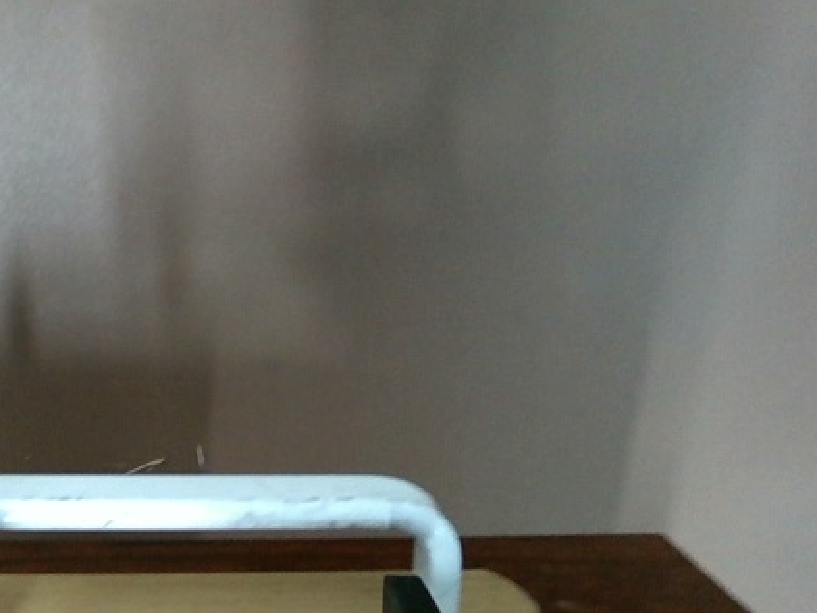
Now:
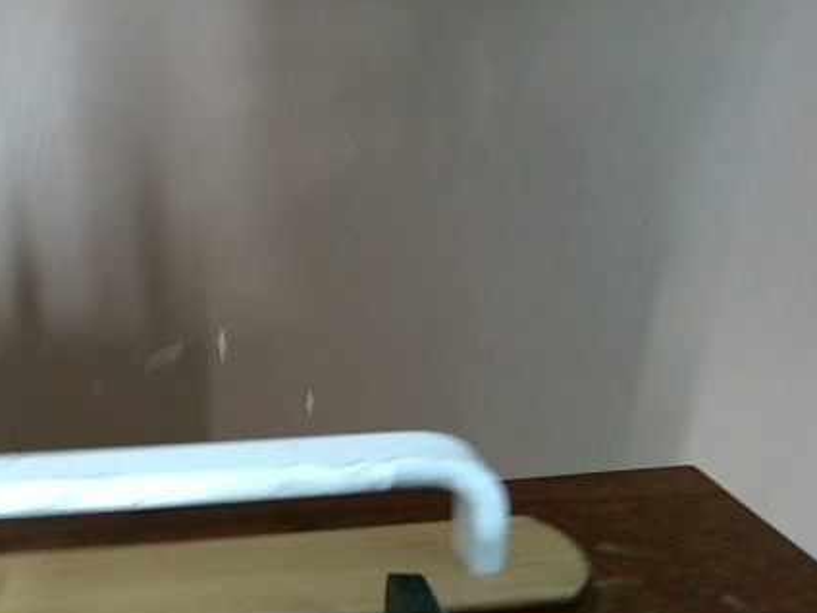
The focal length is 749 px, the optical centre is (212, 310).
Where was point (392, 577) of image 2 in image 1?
on the gripper
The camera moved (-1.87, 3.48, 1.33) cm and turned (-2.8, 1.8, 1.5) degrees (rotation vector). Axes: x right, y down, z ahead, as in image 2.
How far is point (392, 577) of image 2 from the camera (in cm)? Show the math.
Same point in image 1: it moves with the camera, so can't triangulate
Depth by eye ≈ 14.3 cm
